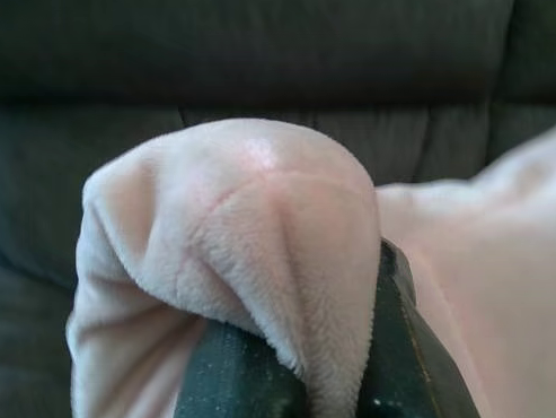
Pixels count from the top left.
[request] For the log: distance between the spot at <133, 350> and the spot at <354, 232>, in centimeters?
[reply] 6.6 centimeters.
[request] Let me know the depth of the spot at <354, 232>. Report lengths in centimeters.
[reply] 6.3 centimeters.
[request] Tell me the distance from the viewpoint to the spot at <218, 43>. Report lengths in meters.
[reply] 0.502 meters.
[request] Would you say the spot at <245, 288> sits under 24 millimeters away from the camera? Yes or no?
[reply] No.
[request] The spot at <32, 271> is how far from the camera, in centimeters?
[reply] 52.7 centimeters.
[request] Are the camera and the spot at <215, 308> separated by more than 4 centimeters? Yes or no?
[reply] Yes.
